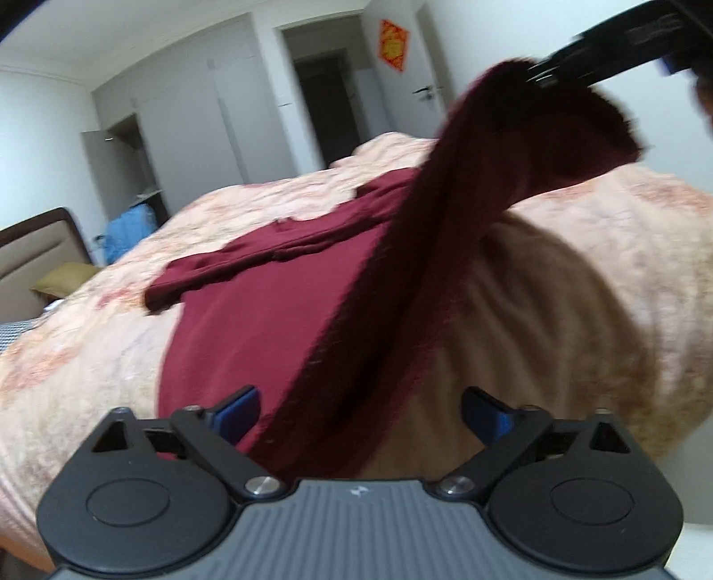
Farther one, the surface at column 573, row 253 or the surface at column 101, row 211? That's the surface at column 101, row 211.
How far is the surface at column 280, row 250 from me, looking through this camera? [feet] The surface at column 280, row 250 sits about 1.2ft away.
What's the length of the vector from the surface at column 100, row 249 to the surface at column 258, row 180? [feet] Estimated: 5.1ft.
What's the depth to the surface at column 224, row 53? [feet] 7.0ft or so.
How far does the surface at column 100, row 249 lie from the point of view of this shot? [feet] I'd estimate 6.9ft.
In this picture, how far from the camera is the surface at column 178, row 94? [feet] 7.2ft from the camera.
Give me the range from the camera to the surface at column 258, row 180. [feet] Close to 9.0ft.
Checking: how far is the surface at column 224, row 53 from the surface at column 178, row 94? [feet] Around 1.9ft, point to point.
